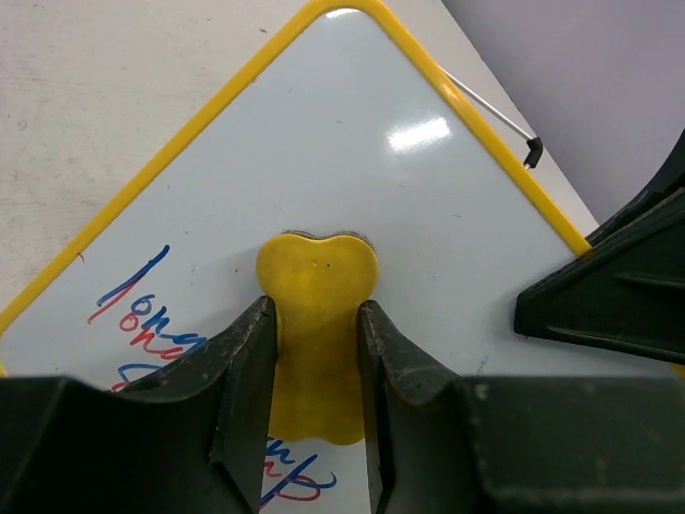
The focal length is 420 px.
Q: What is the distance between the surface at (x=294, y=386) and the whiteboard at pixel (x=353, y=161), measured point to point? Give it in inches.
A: 3.1 inches.
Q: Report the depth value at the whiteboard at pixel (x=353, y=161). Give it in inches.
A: 5.7 inches.
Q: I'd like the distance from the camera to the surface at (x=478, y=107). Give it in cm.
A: 56.1 centimeters.
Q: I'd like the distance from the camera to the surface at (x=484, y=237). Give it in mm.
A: 144 millimeters.
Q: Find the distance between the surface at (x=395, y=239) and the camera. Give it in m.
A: 0.146 meters.
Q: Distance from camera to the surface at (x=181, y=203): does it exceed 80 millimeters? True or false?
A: True.
